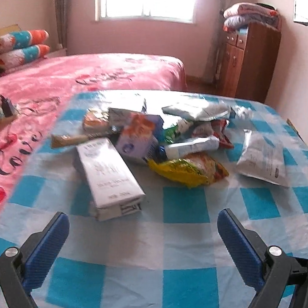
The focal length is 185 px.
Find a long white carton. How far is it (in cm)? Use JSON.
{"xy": [109, 178], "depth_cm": 21.0}
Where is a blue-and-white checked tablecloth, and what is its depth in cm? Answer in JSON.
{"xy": [185, 205], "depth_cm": 22.1}
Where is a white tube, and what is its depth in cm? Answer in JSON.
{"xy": [191, 146], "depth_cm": 24.7}
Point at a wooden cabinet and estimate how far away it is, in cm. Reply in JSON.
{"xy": [248, 60], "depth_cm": 116.3}
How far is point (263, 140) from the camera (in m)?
0.292
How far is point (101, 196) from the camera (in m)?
0.187
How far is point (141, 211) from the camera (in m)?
0.214
